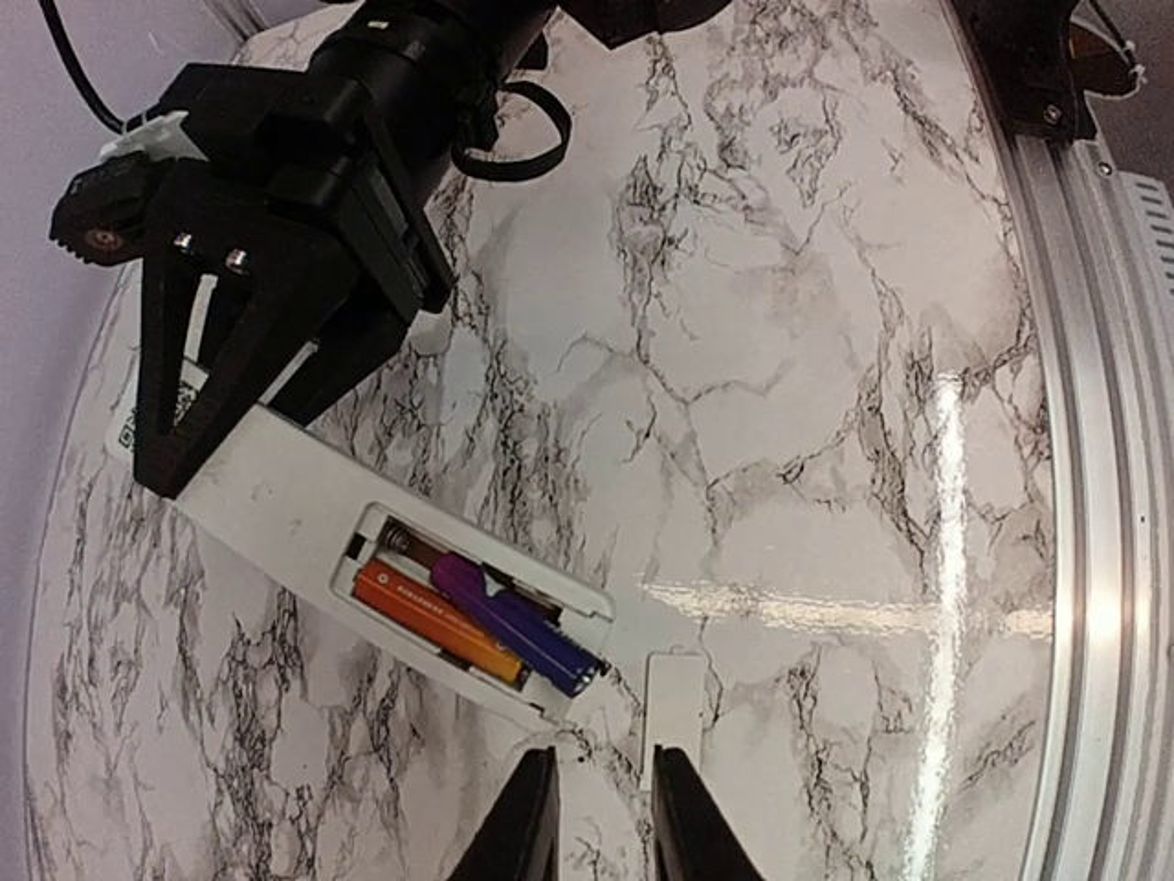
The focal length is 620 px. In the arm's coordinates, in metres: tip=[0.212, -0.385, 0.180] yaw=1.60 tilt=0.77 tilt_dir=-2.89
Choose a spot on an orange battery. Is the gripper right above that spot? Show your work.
Orange battery: at (386, 588)
Where the gripper would land: (691, 702)
Gap right in the image ≈ -0.054 m
Gap up in the image ≈ 0.036 m
Image right, in the arm's axes = (cos(yaw), sin(yaw)) = (cos(1.60), sin(1.60)) = (-0.029, 1.000)
Image up, in the arm's axes = (-sin(yaw), cos(yaw)) = (-1.000, -0.029)
Move = gap right * image right + gap up * image up = -0.054 * (-0.029, 1.000) + 0.036 * (-1.000, -0.029) = (-0.034, -0.055) m
New position = tip + move = (0.212, -0.385) + (-0.034, -0.055) = (0.178, -0.440) m
Length of the move = sqrt((-0.034)^2 + (-0.055)^2) = 0.065 m
Lined up (within 0.02 m)? 0.065 >= 0.02, so no
